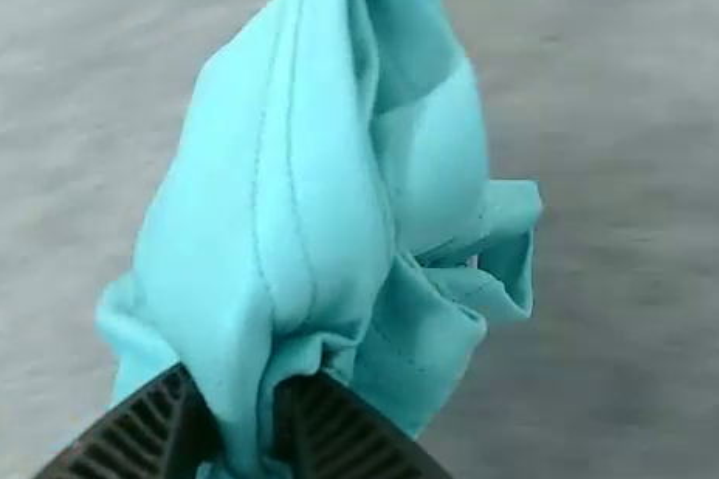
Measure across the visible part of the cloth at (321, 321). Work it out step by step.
True size ≈ 7.4 cm
Opposite edges: (161, 184), (431, 415)
Size in the image = sqrt((431 - 161)^2 + (415 - 184)^2) = 355 px
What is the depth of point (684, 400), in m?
0.22
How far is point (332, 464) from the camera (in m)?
0.10
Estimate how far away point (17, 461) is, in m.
0.27
